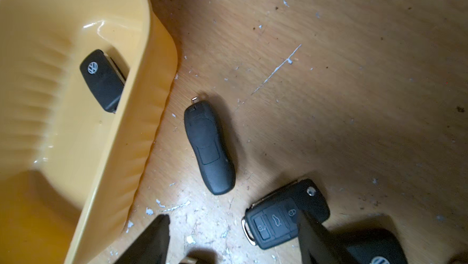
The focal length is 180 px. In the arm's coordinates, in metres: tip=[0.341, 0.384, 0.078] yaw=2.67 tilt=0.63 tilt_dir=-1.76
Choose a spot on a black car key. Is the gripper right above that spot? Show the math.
Black car key: at (204, 132)
Where the gripper would land: (245, 191)
Gap right in the picture: about -0.033 m
Gap up in the picture: about 0.049 m
Picture right, in the arm's axes = (cos(yaw), sin(yaw)) = (cos(2.67), sin(2.67)) = (-0.891, 0.454)
Picture up, in the arm's axes = (-sin(yaw), cos(yaw)) = (-0.454, -0.891)
Move = gap right * picture right + gap up * picture up = -0.033 * (-0.891, 0.454) + 0.049 * (-0.454, -0.891) = (0.007, -0.059) m
Goal = tip + move = (0.341, 0.384) + (0.007, -0.059) = (0.348, 0.325) m
Distance to move = sqrt(0.007^2 + (-0.059)^2) = 0.059 m
Lined up (within 0.02 m)? 0.059 >= 0.02, so no
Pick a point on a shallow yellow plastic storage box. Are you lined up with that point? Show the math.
Shallow yellow plastic storage box: at (59, 155)
Where the gripper would land: (245, 191)
Gap right in the picture: about -0.222 m
Gap up in the picture: about 0.027 m
Picture right, in the arm's axes = (cos(yaw), sin(yaw)) = (cos(2.67), sin(2.67)) = (-0.891, 0.454)
Picture up, in the arm's axes = (-sin(yaw), cos(yaw)) = (-0.454, -0.891)
Move = gap right * picture right + gap up * picture up = -0.222 * (-0.891, 0.454) + 0.027 * (-0.454, -0.891) = (0.186, -0.125) m
Goal = tip + move = (0.341, 0.384) + (0.186, -0.125) = (0.527, 0.259) m
Distance to move = sqrt(0.186^2 + (-0.125)^2) = 0.224 m
Lined up (within 0.02 m)? 0.224 >= 0.02, so no
